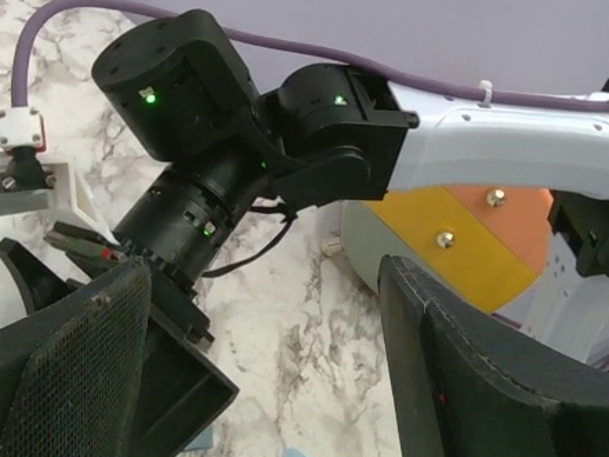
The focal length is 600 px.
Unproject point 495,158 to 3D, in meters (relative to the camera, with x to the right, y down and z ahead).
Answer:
(0.120, -0.045, 0.377)

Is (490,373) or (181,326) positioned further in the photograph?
(181,326)

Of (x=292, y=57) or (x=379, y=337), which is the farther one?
(x=292, y=57)

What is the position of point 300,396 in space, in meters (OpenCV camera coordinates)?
(-0.004, 0.158, 0.571)

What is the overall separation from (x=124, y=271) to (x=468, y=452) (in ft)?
0.267

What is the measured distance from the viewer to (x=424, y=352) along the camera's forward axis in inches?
4.21

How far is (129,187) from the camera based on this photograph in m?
0.592

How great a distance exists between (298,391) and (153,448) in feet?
0.916

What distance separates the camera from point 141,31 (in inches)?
12.63

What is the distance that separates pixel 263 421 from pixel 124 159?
29.6 cm

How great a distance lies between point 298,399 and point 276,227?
23.0 centimetres

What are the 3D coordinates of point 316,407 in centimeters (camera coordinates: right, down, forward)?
(1.1, 17.0, 57.8)

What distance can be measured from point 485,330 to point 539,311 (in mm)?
496

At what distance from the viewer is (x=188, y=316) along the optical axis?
1.038ft

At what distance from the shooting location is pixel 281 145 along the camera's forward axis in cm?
34.5

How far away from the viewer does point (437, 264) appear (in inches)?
28.13

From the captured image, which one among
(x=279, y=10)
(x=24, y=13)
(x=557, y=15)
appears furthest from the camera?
(x=279, y=10)

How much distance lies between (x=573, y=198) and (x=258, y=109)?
10.42 inches

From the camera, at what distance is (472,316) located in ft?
0.340

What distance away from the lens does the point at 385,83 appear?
1.209 feet

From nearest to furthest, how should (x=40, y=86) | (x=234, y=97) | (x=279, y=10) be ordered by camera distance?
(x=234, y=97) → (x=40, y=86) → (x=279, y=10)

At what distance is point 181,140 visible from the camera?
32.5 cm

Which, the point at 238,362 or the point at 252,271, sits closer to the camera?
the point at 238,362
